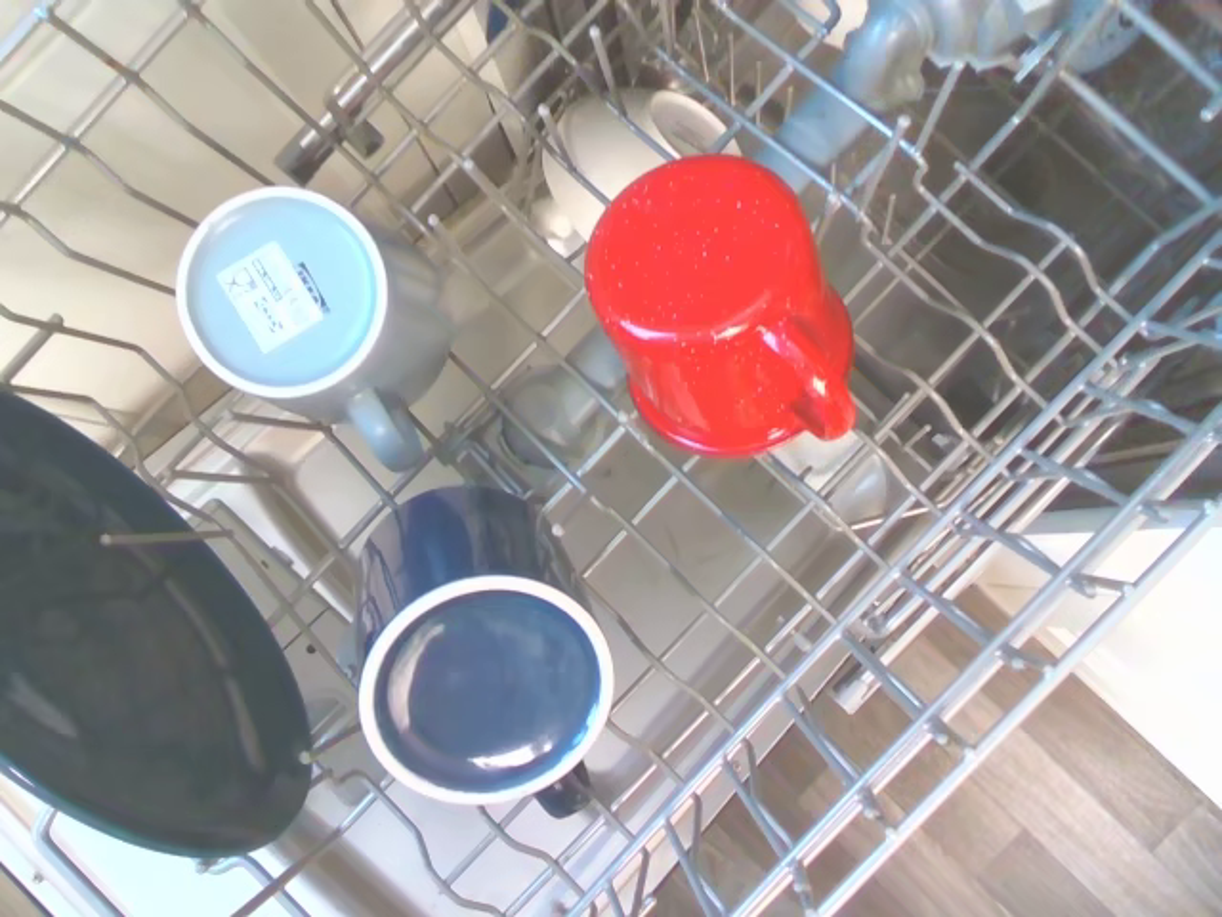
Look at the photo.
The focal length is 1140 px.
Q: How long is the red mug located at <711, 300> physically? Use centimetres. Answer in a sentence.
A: Tip to tip, the red mug located at <711, 300> measures about 11.3 cm.
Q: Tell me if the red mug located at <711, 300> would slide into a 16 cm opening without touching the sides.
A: yes
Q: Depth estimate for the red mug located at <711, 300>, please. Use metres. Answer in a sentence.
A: In this image, the depth of the red mug located at <711, 300> is roughly 0.379 m.
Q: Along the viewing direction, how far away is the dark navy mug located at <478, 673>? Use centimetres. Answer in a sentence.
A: From where the picture was taken, the dark navy mug located at <478, 673> is about 38.7 cm away.
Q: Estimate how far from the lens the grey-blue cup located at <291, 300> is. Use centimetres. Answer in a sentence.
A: The distance from the camera to the grey-blue cup located at <291, 300> is 41.2 cm.
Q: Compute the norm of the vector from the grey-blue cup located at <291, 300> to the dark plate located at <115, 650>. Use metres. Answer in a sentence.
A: A straight line from the grey-blue cup located at <291, 300> to the dark plate located at <115, 650> would be 0.137 m long.
